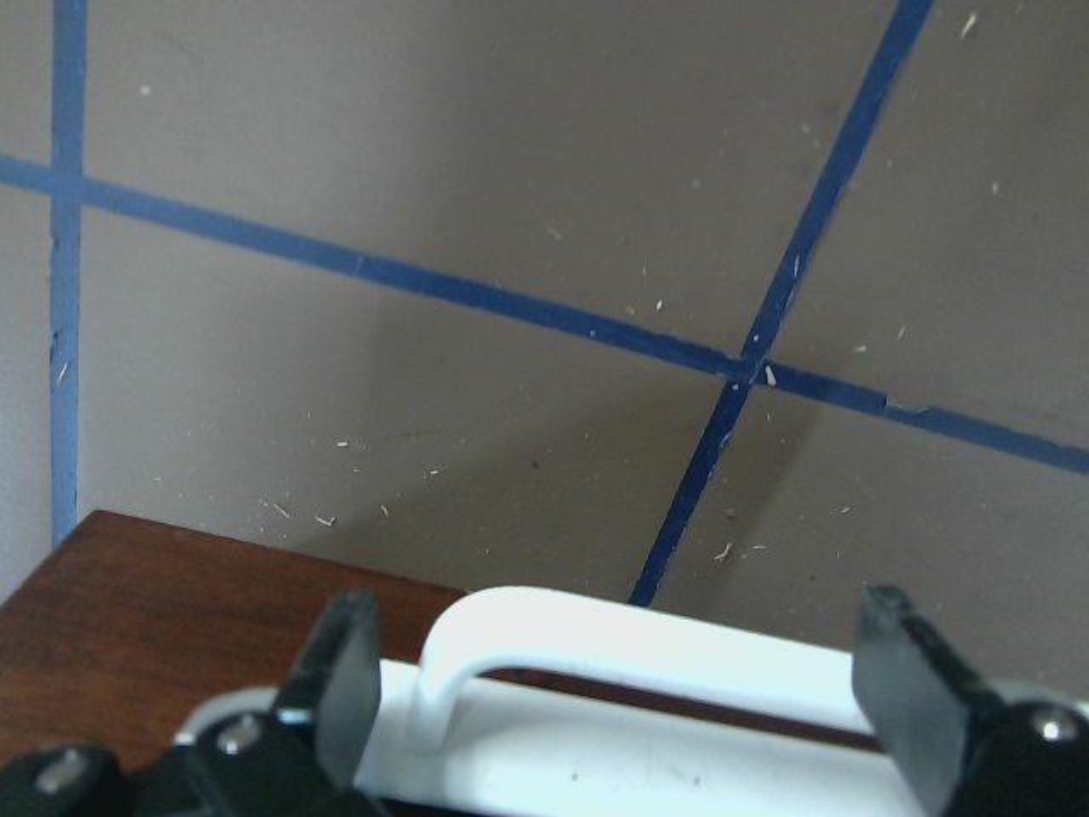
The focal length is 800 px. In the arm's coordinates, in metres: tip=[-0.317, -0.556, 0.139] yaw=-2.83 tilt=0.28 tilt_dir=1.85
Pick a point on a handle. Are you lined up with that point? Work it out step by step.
Handle: pixel (535, 628)
Spot straight below the gripper: (615, 599)
Gap right in the image ~ -0.015 m
Gap up in the image ~ 0.002 m
Image right, in the arm's axes = (cos(yaw), sin(yaw)) = (cos(-2.83), sin(-2.83)) = (-0.952, -0.307)
Image up, in the arm's axes = (-sin(yaw), cos(yaw)) = (0.307, -0.952)
Move = gap right * image right + gap up * image up = -0.015 * (-0.952, -0.307) + 0.002 * (0.307, -0.952) = (0.015, 0.003) m
New position = tip + move = (-0.317, -0.556) + (0.015, 0.003) = (-0.302, -0.553) m
Distance to move = sqrt(0.015**2 + 0.003**2) = 0.015 m
Lined up (within 0.02 m)? 0.015 < 0.02, so yes
